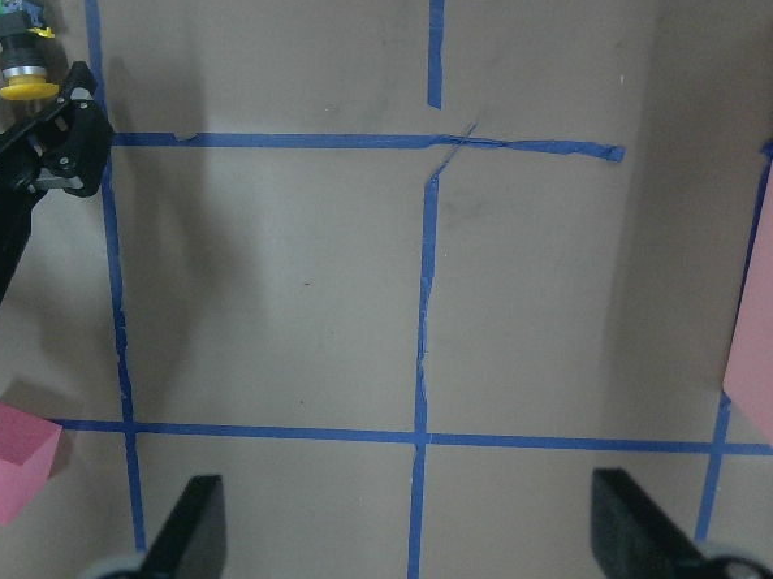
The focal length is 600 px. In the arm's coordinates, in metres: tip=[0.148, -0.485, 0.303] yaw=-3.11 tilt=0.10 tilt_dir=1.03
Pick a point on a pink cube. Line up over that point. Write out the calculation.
Pink cube: pixel (8, 445)
Going straight down, the gripper lands at: (399, 270)
Gap right in the picture ≈ -0.305 m
Gap up in the picture ≈ -0.129 m
Picture right, in the arm's axes = (cos(yaw), sin(yaw)) = (cos(-3.11), sin(-3.11)) = (-1.000, -0.032)
Picture up, in the arm's axes = (-sin(yaw), cos(yaw)) = (0.032, -1.000)
Move = gap right × picture right + gap up × picture up = -0.305 × (-1.000, -0.032) + (-0.129) × (0.032, -1.000) = (0.301, 0.139) m
Goal = tip + move = (0.148, -0.485) + (0.301, 0.139) = (0.449, -0.346) m
Distance to move = √(0.301² + 0.139²) = 0.332 m
Lined up before moving (within 0.02 m)? 0.332 ≥ 0.02, so no
